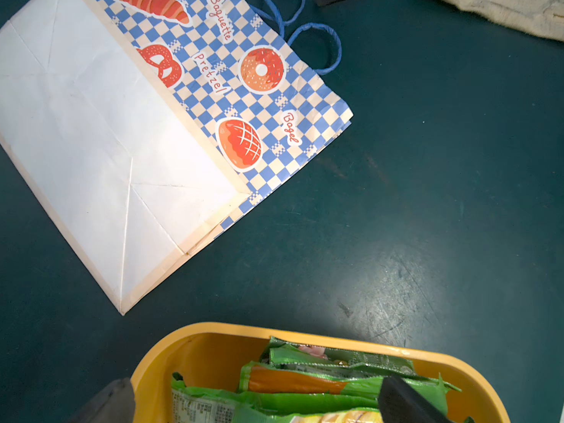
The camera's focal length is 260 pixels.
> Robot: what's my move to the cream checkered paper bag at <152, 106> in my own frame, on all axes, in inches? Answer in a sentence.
It needs 3.7in to the left, 3.0in up and 7.1in forward.
